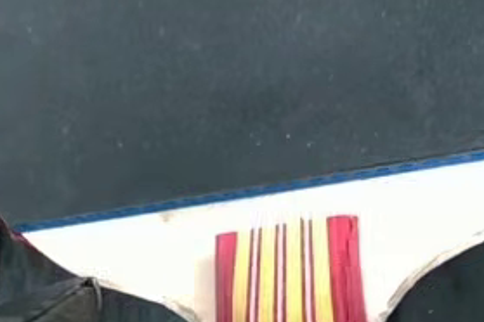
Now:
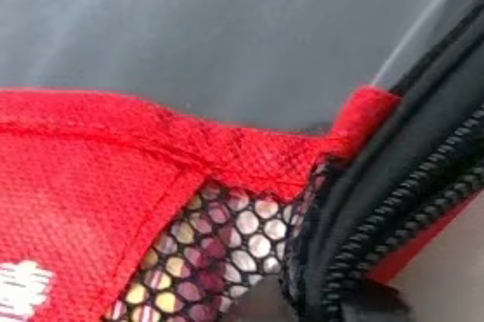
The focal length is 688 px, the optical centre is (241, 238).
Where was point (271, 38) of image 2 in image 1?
out of view
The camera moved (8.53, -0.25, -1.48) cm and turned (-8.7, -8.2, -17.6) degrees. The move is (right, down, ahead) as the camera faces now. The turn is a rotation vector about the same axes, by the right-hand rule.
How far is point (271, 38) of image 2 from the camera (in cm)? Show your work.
In image 1: out of view, so can't triangulate
Depth ~ 12.2 cm
